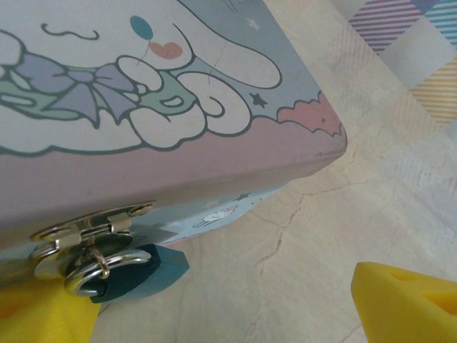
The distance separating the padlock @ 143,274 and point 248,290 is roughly 7.0 centimetres.
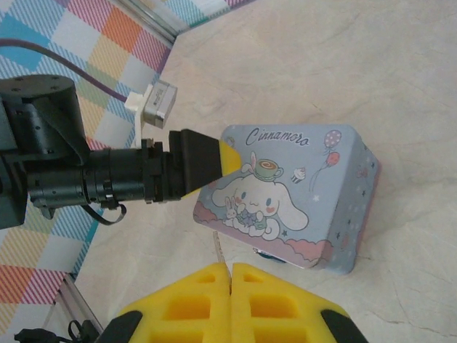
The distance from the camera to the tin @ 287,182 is 27.2 centimetres.
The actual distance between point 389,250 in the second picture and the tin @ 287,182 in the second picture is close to 11.1 centimetres.
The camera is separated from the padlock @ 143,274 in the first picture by 7.9 centimetres.
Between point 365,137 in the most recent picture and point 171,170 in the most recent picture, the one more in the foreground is point 171,170 in the most recent picture.
